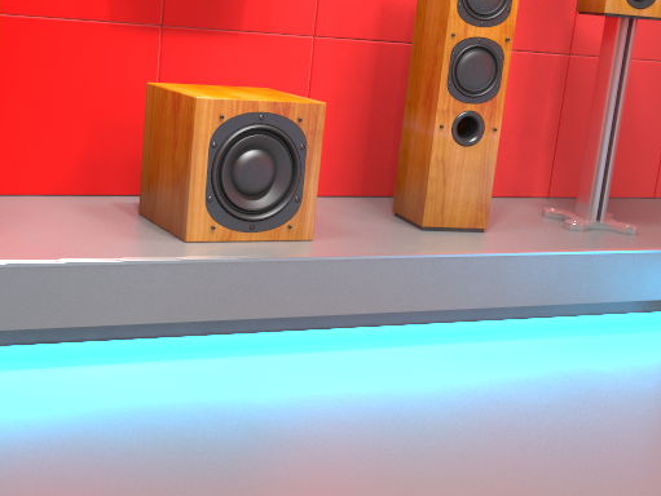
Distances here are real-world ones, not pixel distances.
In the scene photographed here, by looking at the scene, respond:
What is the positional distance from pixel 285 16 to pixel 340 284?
3.36ft

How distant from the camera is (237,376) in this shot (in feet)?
8.68

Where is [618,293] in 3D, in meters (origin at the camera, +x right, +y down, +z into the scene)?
(0.82, 0.13, 3.33)

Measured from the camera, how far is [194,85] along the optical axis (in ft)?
10.1

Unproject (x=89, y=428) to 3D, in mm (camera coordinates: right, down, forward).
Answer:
(-477, 358, 2238)

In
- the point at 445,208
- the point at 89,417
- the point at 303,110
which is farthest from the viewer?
the point at 445,208

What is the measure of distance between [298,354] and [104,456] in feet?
2.74

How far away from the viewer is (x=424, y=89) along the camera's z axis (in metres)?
3.31

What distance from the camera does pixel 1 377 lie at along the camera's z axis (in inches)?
97.1

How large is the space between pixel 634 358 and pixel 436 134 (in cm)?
81

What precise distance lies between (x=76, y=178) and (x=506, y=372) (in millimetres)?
1340

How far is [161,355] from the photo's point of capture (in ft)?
8.97

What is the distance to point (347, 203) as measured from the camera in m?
3.63

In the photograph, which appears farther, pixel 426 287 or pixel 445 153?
pixel 445 153

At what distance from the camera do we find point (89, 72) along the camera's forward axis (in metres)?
3.24

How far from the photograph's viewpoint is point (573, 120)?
4.13 m

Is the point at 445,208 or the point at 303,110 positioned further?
the point at 445,208

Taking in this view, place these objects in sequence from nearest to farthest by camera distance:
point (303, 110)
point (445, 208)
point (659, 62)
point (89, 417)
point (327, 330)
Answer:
point (89, 417)
point (303, 110)
point (327, 330)
point (445, 208)
point (659, 62)

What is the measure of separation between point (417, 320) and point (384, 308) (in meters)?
0.33

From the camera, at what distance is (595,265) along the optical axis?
10.7ft

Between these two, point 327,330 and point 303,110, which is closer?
point 303,110

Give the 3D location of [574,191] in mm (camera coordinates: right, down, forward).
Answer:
(874, -200, 4206)

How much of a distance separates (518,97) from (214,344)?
64.4 inches
